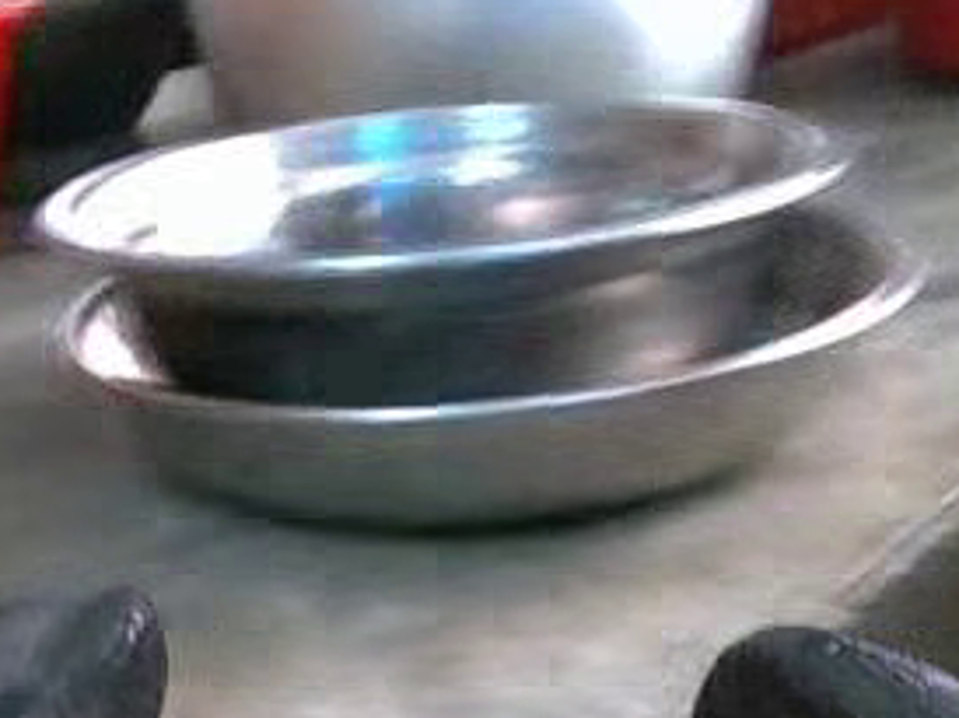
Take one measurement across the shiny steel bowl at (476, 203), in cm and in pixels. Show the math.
True size ≈ 14.6 cm
Opposite edges: (55, 246), (846, 167)
Size in the image = √((846 − 55)² + (246 − 167)²) = 795 px
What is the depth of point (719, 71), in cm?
49.0
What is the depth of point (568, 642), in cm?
21.9
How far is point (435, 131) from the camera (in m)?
0.360
